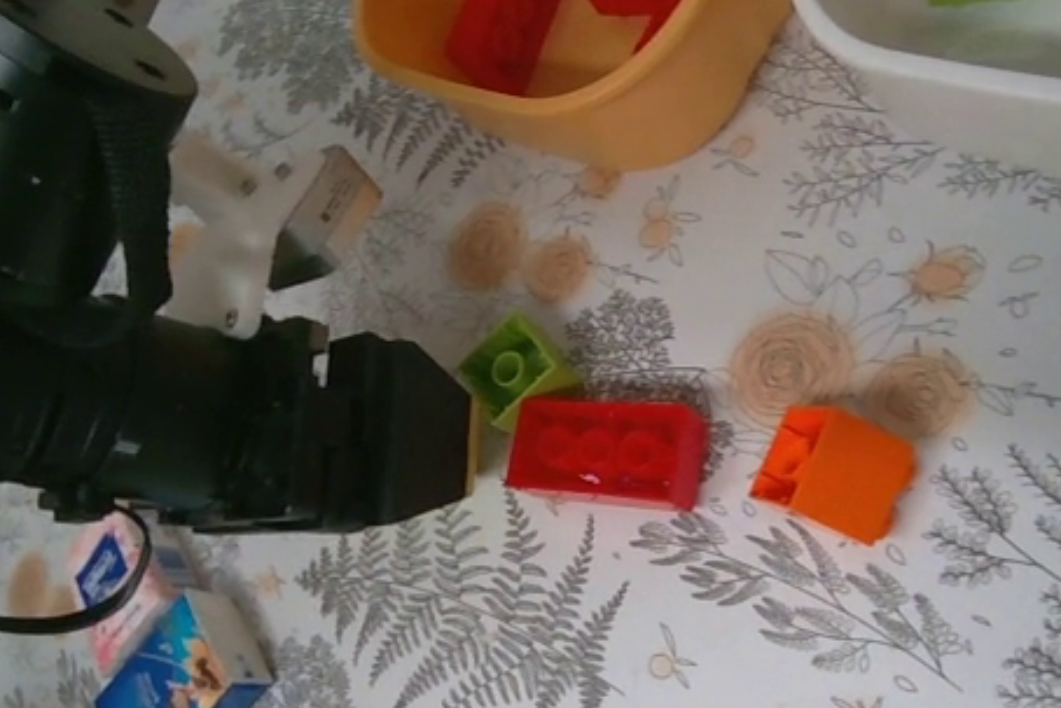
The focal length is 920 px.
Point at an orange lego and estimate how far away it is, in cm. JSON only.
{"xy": [835, 466], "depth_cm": 25.4}
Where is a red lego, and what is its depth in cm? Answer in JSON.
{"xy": [597, 449], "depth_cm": 30.4}
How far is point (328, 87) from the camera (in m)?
0.464
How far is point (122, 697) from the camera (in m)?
0.393
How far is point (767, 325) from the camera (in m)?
0.305
